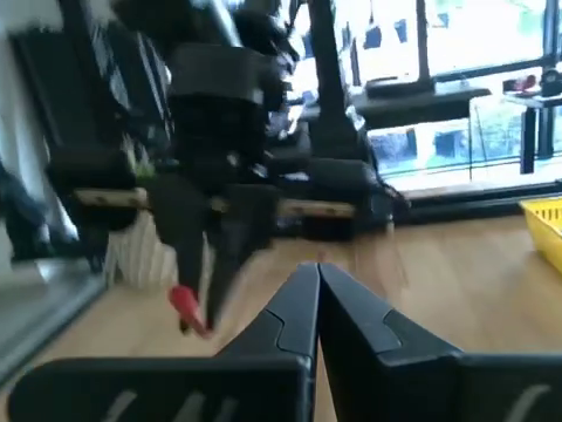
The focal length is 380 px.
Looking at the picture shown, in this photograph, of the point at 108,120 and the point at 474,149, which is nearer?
the point at 108,120

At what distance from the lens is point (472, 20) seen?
3038 mm

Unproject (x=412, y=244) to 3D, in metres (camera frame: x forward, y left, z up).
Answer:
(0.522, -0.182, -0.046)

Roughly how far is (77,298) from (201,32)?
45.8cm

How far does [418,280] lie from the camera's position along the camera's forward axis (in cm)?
43.4

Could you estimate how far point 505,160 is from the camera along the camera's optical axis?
10.412 ft

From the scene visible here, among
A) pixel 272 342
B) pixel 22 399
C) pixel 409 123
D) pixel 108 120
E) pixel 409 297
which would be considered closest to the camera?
pixel 22 399

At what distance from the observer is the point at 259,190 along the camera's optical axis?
0.206 m

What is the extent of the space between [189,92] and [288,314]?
16.7cm

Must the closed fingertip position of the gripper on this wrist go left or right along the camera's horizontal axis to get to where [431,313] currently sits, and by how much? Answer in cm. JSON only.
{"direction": "right", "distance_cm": 13.9}

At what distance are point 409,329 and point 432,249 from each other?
1.546ft

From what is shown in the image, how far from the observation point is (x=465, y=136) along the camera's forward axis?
321.6cm

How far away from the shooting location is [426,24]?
1.262 metres

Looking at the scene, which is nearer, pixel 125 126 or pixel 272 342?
pixel 272 342

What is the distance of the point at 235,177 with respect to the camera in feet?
0.703

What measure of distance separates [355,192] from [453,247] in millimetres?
321

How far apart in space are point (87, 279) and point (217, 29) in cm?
50.3

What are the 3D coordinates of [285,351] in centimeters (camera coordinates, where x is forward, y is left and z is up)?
(5.9, -0.1, -2.2)

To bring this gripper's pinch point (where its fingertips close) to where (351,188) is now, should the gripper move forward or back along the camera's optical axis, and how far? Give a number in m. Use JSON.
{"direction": "forward", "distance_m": 0.119}

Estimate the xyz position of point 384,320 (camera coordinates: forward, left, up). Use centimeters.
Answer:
(6.9, -1.9, -2.0)

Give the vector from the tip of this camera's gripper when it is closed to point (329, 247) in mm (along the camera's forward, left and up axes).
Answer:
(450, -60, -36)

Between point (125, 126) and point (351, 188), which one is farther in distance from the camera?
point (125, 126)

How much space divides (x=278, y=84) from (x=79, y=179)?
12.5cm

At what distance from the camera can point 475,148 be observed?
3.232m

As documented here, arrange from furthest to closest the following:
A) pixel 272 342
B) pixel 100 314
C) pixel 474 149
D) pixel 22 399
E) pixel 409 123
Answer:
pixel 474 149, pixel 409 123, pixel 100 314, pixel 272 342, pixel 22 399

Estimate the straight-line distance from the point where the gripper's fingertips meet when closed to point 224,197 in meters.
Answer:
0.117

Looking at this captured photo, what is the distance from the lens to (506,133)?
312.2cm
